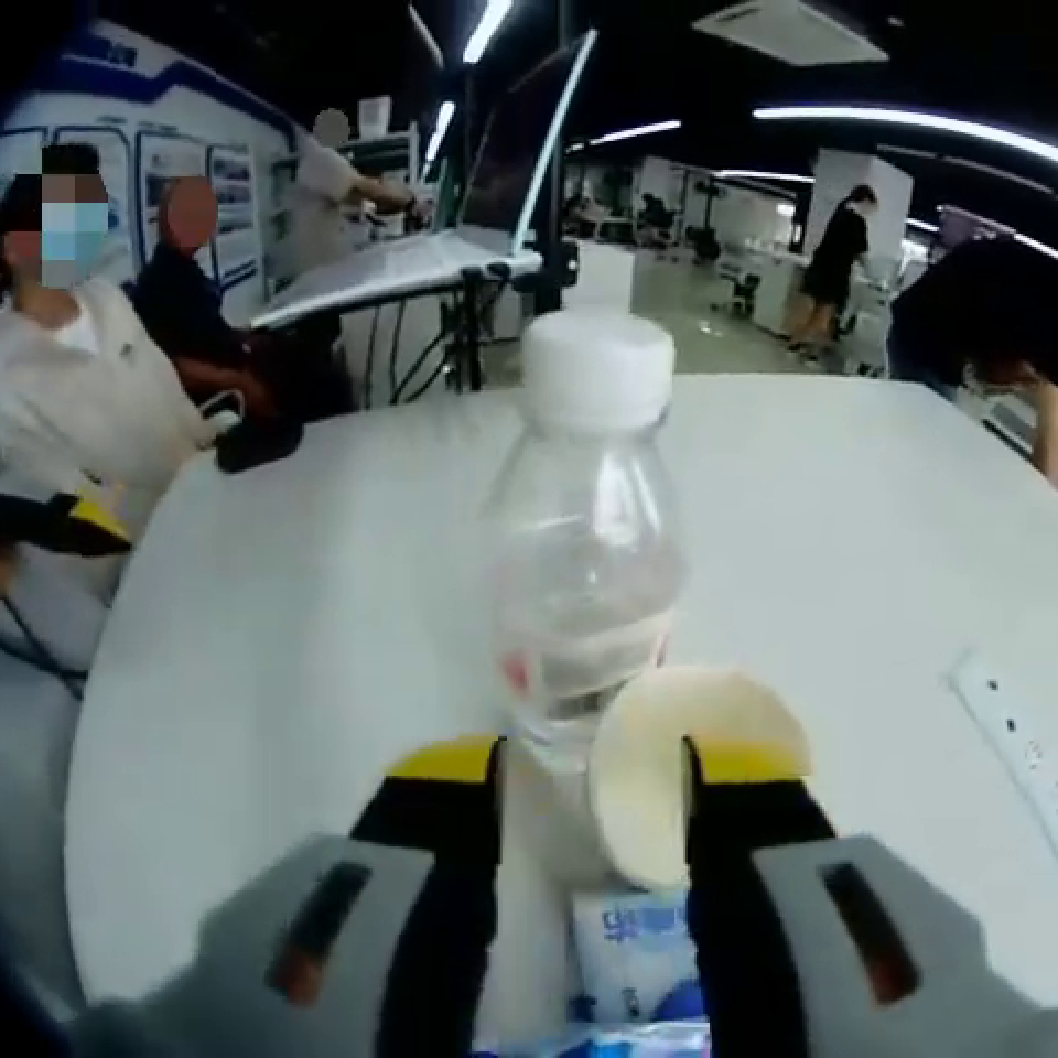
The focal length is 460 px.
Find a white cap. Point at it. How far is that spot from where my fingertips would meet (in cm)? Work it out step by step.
Where the fingertips would meet: pixel (627, 724), depth: about 12.8 cm
White cap: pixel (600, 364), depth: about 8.5 cm
Forward = object depth - fingertip depth = 8.5 - 12.8 = -4.3 cm
Right of the fingertips: about -0.9 cm
Down from the fingertips: about -8.8 cm
Straight-line distance = sqrt(forward^2 + right^2 + down^2) = sqrt((-4.3)^2 + (-0.9)^2 + (-8.8)^2) = 9.8 cm
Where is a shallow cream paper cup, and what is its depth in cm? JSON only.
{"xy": [664, 706], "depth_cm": 12.9}
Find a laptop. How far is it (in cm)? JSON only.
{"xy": [488, 241], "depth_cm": 41.1}
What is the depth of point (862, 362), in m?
2.417
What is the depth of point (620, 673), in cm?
12.9
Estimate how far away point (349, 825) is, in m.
0.155
